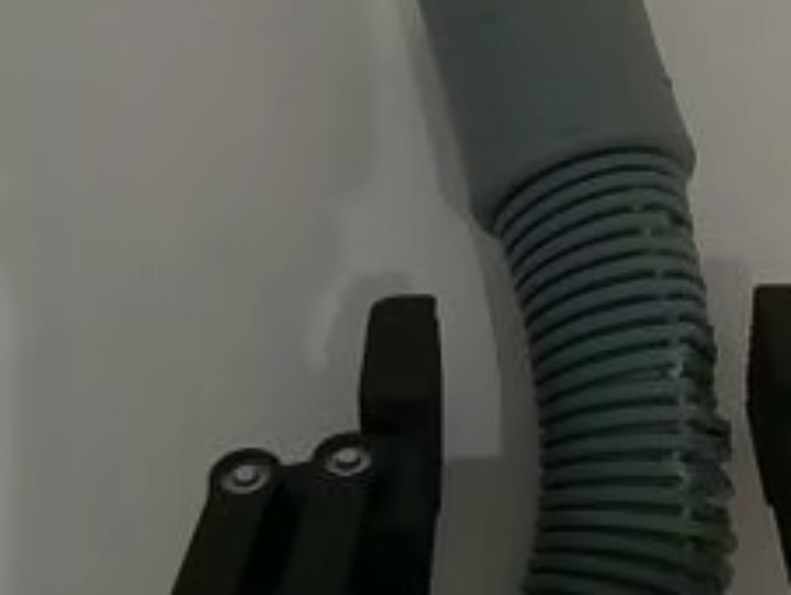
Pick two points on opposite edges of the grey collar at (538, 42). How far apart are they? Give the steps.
Actual span ≈ 2.7 cm
Endpoints: (434, 72), (646, 13)
Apparent span = √((646 − 434)² + (72 − 13)²) = 220 px
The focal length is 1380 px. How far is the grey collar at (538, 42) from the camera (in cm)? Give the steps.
Depth = focal length × actual span ÷ apparent span = 1380 × 2.7 ÷ 220 = 16.9 cm
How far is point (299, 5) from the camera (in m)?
0.169
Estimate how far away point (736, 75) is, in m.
0.172
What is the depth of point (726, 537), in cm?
14.9
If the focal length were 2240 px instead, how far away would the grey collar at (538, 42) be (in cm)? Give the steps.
Depth = focal length × actual span ÷ apparent span = 2240 × 2.7 ÷ 220 = 27.5 cm
